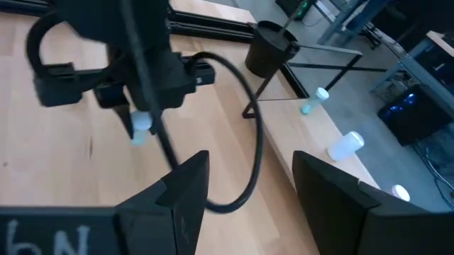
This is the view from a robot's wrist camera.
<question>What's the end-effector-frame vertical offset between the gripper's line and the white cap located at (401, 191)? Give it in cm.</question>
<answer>Down 17.3 cm</answer>
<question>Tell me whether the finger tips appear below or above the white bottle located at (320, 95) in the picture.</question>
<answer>Below</answer>
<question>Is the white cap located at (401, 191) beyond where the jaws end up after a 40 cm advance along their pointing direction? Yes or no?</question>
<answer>No</answer>
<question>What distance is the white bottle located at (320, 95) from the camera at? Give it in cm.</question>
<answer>45.0 cm</answer>
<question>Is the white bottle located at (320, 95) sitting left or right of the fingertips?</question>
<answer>Right</answer>
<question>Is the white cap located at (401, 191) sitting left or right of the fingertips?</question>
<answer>Right</answer>
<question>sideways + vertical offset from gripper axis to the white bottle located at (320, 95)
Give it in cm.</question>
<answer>Right 17.3 cm / down 4.7 cm</answer>
